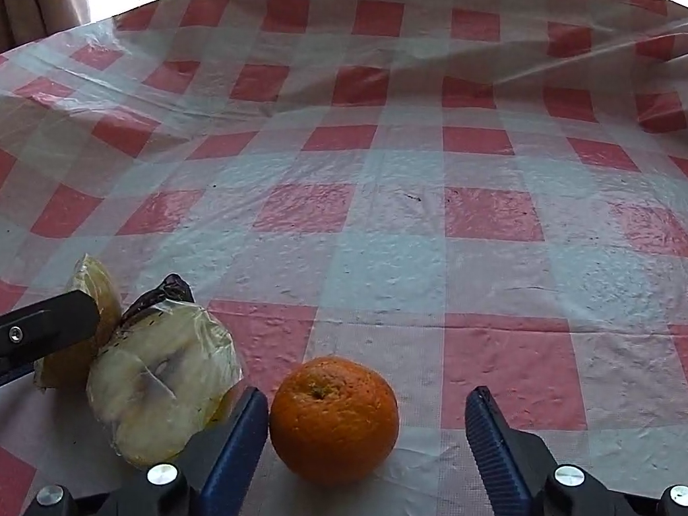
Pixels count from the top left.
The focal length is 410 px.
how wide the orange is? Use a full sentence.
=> The orange is approximately 3.9 centimetres in width.
